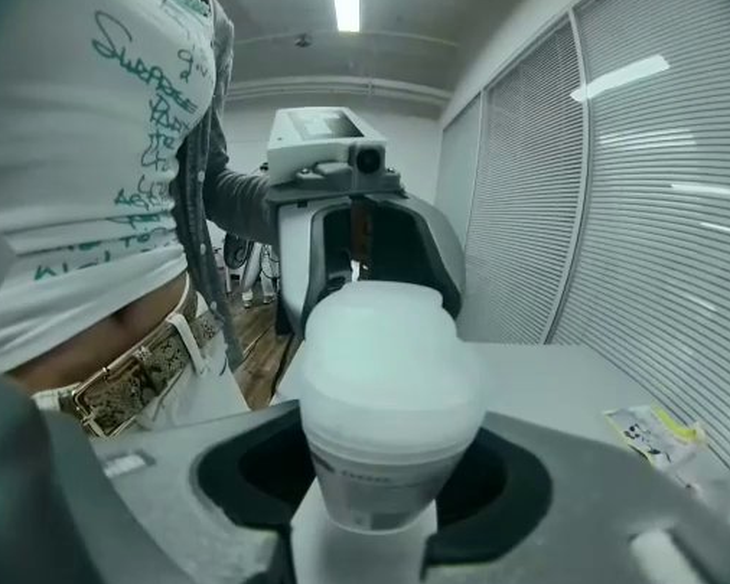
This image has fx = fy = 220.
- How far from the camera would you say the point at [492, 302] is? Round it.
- 53 in from the camera.
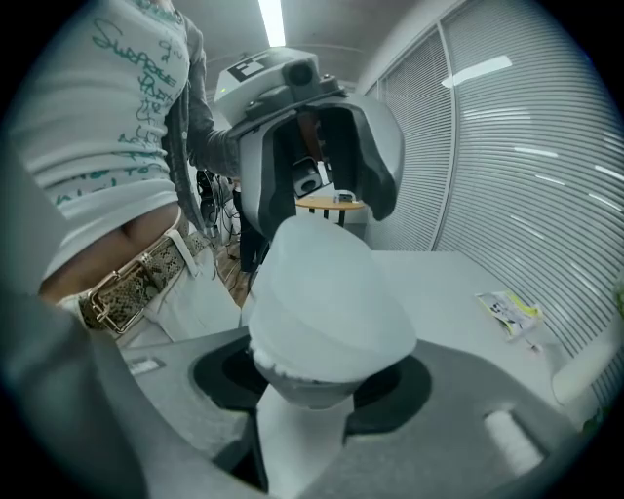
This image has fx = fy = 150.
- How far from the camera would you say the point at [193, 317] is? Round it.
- 5 in from the camera.
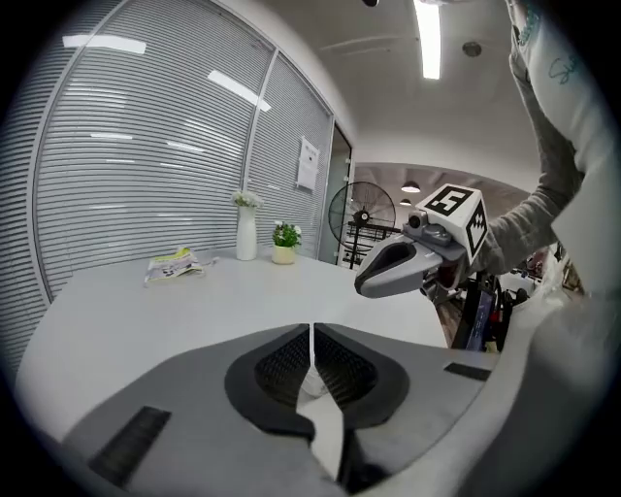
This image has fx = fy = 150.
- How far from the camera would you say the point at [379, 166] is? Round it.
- 96 in from the camera.
